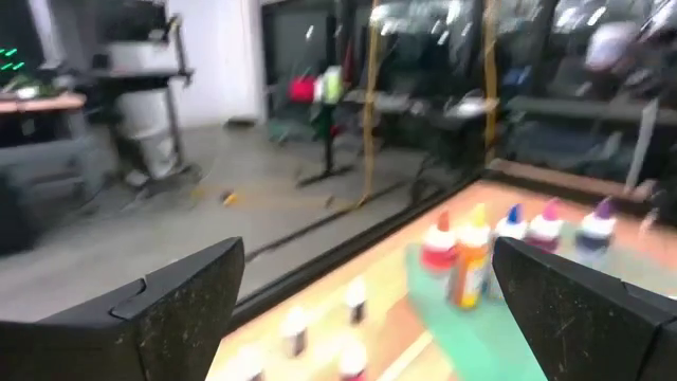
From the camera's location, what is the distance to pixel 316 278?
17.24 inches

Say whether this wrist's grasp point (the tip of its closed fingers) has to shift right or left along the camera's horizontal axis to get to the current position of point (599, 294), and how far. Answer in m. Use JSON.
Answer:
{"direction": "right", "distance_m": 0.042}

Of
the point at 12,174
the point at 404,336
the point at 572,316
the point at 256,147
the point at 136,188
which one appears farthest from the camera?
the point at 256,147

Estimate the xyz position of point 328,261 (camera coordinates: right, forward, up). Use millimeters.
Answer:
(-17, 454, -89)

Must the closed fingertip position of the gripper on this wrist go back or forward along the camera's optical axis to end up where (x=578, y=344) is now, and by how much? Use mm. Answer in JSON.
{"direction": "back", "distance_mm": 35}

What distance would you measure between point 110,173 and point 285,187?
144.1 centimetres

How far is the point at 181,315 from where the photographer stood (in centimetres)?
7.3

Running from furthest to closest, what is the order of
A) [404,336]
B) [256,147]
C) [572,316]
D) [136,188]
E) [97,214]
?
[256,147], [136,188], [97,214], [404,336], [572,316]

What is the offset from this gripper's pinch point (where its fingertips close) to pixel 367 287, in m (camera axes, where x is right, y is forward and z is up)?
(0.022, 0.315, -0.096)

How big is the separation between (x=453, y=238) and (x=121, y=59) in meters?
3.10

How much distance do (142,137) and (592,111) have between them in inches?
106.10

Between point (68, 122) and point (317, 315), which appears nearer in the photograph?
point (317, 315)

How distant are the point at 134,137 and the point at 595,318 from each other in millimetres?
2940

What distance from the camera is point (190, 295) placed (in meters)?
0.08

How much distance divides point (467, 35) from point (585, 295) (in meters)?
3.04

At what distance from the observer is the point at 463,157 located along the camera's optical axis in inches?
99.29

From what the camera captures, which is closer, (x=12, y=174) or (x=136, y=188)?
(x=12, y=174)

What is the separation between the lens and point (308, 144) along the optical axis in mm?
4083

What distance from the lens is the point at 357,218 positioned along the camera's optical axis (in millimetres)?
2327

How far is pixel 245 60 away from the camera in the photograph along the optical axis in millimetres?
4134

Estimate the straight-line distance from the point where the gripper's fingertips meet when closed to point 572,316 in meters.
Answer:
0.05

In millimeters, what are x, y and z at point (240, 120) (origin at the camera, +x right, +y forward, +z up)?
(-1276, 4326, 937)

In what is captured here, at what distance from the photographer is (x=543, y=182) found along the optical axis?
2.441 ft

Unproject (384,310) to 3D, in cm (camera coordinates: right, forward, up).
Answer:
(4.9, 38.6, -13.1)

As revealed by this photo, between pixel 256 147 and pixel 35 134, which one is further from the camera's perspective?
pixel 256 147

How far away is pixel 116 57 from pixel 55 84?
0.51 metres

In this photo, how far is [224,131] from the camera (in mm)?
4360
